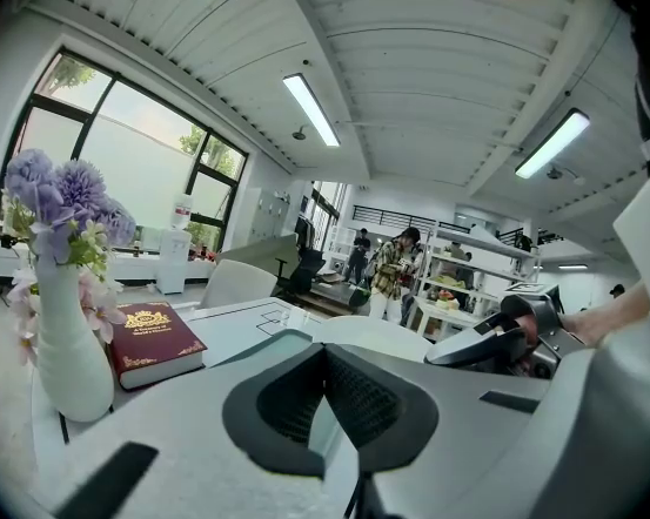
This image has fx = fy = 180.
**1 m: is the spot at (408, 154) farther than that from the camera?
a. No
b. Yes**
b.

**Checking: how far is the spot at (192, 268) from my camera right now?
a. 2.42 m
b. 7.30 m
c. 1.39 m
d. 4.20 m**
a.

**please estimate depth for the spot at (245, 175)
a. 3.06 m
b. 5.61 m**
a.

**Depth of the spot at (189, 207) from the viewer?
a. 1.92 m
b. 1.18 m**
a.

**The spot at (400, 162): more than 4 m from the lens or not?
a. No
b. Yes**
a.

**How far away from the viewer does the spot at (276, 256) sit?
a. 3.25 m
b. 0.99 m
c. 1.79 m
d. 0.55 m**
a.

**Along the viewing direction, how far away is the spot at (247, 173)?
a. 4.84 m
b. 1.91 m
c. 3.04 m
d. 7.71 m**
c.

